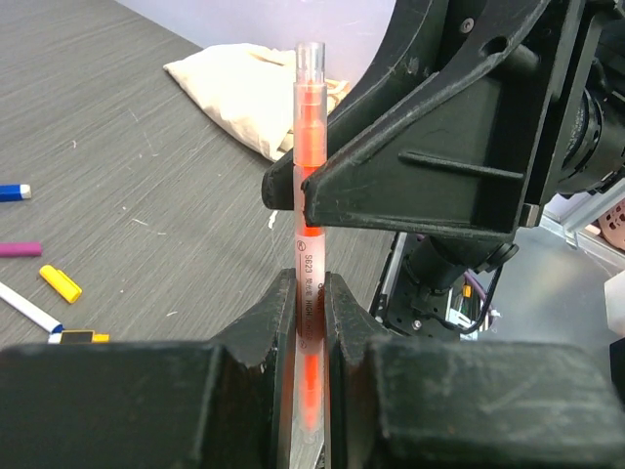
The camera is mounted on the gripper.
Is pixel (x=609, y=221) less than 10 inches away from where the picture was taken?
(A) Yes
(B) No
Answer: B
How far into the scene is pixel (x=432, y=148), counting from the camera?
(A) 4.9 inches
(B) 10.3 inches
(C) 45.5 inches
(D) 21.7 inches
Answer: A
Next, the distance between pixel (x=351, y=160) and pixel (x=237, y=364).
(A) 5.8 inches
(B) 10.8 inches
(C) 3.2 inches
(D) 1.7 inches
Answer: C
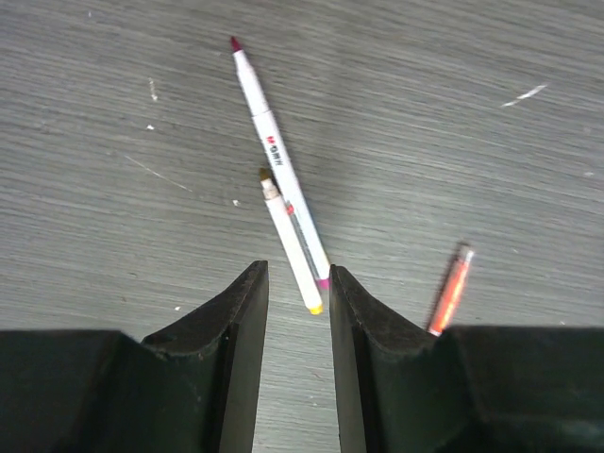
Is pixel (x=416, y=338) less than 2 inches away from where the picture was taken?
(A) Yes
(B) No
Answer: B
How far into the scene is pixel (x=501, y=46), counting from the camera?
(A) 7.1 inches
(B) 11.5 inches
Answer: A
Next, the distance between pixel (x=238, y=59) and pixel (x=401, y=120).
(A) 2.3 inches
(B) 1.6 inches
(C) 4.9 inches
(D) 3.4 inches
Answer: D
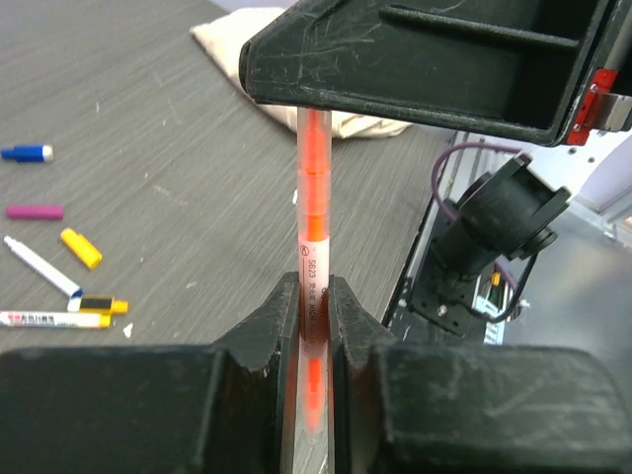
Is pixel (x=352, y=142) less than 10 inches away from where the picture was taken?
(A) Yes
(B) No
Answer: B
How far into the scene is pixel (x=136, y=44), counting from the camera?
(A) 10.2 inches
(B) 5.1 inches
(C) 20.6 inches
(D) 41.6 inches
Answer: C
Next, the distance between pixel (x=473, y=89) and pixel (x=337, y=79).
(A) 1.5 inches
(B) 0.8 inches
Answer: A
